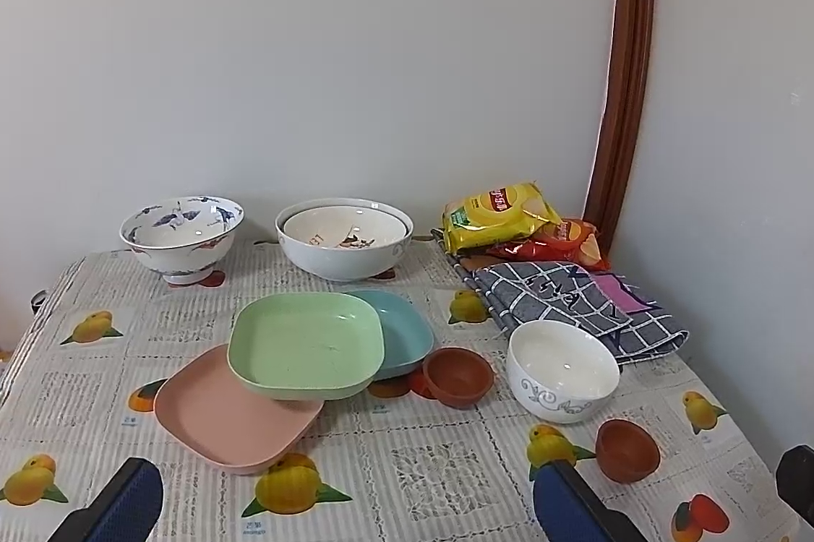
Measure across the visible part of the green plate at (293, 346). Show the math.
Actual span ≈ 14.7 cm
Edge pixels: (228, 347), (383, 344)
Apparent span = √((383 − 228)² + (347 − 344)²) = 155 px
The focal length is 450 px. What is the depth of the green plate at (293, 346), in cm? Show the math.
Depth = focal length × actual span / apparent span = 450 × 14.7 / 155 = 42.7 cm
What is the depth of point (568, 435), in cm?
40.6
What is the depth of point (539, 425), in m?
0.417
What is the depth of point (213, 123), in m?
0.610
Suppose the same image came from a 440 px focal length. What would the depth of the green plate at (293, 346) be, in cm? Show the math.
Depth = focal length × actual span / apparent span = 440 × 14.7 / 155 = 41.7 cm
